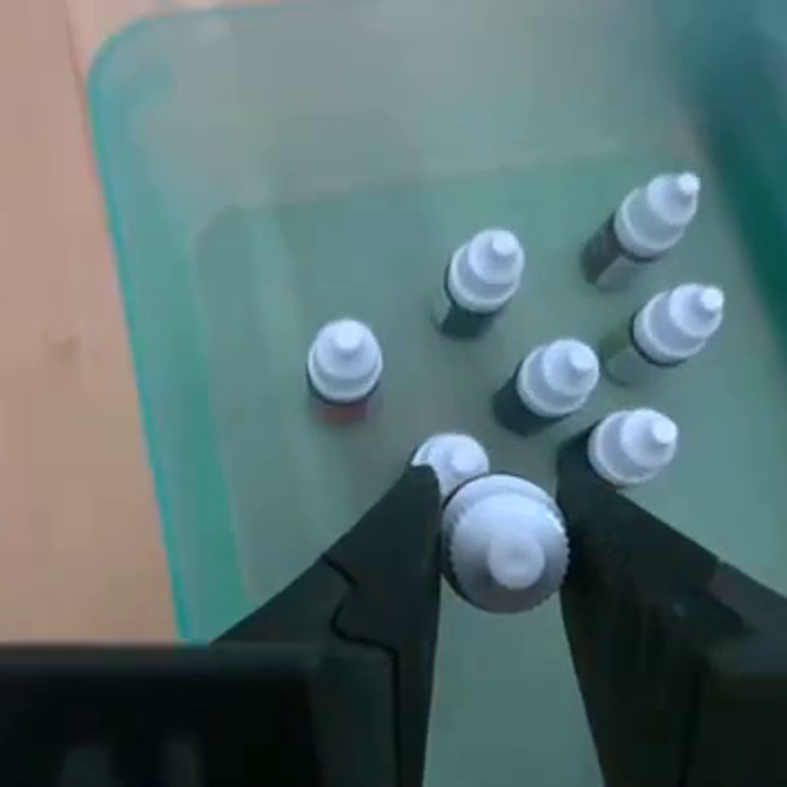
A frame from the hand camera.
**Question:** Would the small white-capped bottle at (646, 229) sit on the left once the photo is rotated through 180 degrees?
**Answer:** yes

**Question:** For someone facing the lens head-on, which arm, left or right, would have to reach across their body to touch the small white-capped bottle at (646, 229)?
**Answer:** right

